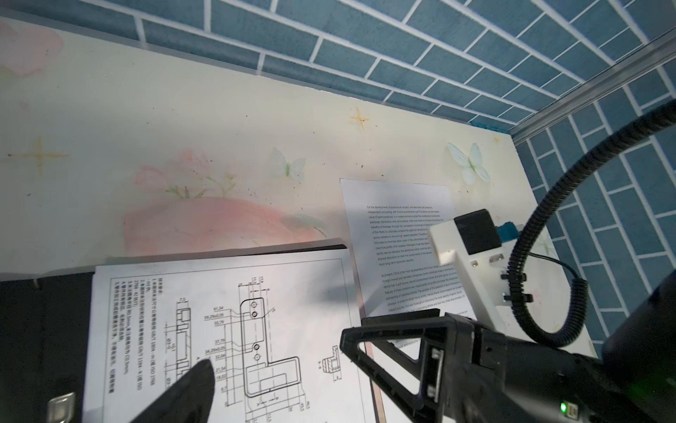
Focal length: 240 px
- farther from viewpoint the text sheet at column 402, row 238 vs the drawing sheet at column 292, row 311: The text sheet.
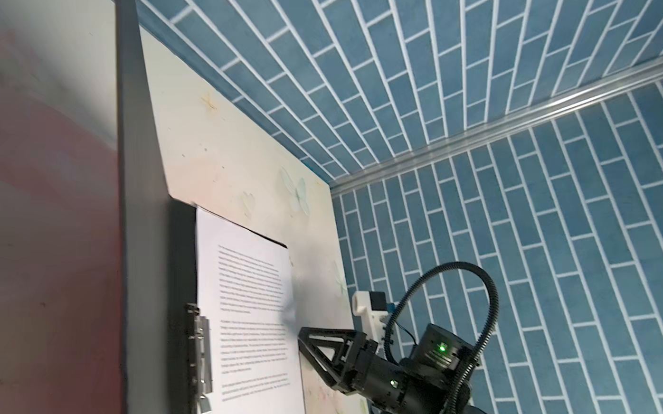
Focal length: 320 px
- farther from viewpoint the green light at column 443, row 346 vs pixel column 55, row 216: The green light at column 443, row 346.
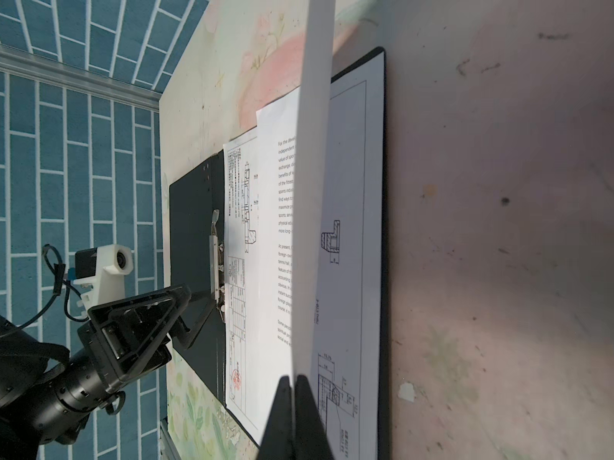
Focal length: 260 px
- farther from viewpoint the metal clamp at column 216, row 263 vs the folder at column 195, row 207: The folder.
